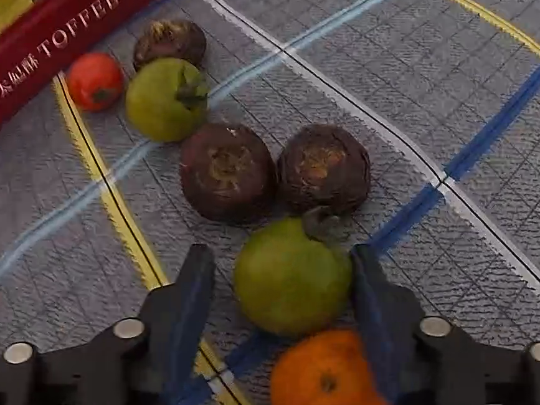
I'd like to know the width of the green fruit at column 291, row 276. In cm, please. Leave out the unit.

3.5

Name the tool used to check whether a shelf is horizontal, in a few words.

A spirit level

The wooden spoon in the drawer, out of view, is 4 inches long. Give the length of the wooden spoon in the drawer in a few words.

4 inches

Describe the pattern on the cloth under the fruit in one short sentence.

The cloth is grey with crossing stripes in yellow, white and blue.

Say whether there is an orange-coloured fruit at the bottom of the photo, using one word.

Yes

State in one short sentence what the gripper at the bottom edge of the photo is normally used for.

It is used for grasping and picking up objects.

